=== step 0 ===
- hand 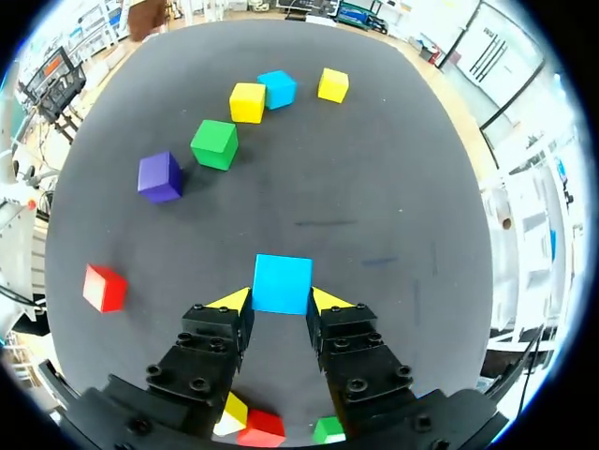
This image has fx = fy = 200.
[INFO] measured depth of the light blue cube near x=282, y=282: 10.0 centimetres.
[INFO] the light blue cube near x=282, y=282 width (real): 3.2 centimetres.
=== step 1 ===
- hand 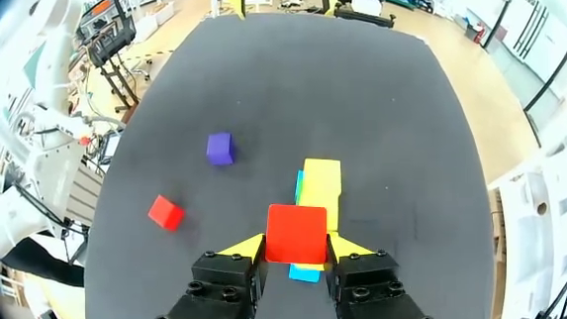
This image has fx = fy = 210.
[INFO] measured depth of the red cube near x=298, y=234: 9.7 centimetres.
